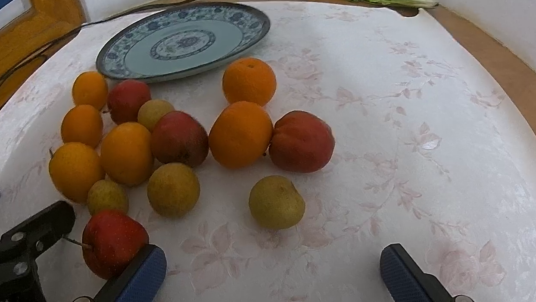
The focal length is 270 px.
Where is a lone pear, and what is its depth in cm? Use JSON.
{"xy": [276, 202], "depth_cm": 11.2}
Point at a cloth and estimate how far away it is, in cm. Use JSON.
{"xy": [446, 162], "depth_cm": 14.8}
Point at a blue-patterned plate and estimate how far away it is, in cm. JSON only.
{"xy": [250, 30], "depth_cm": 23.7}
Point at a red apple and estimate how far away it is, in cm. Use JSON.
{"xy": [114, 243], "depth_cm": 8.9}
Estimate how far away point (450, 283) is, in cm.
10.4
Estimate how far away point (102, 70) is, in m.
0.18
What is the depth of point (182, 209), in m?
0.12
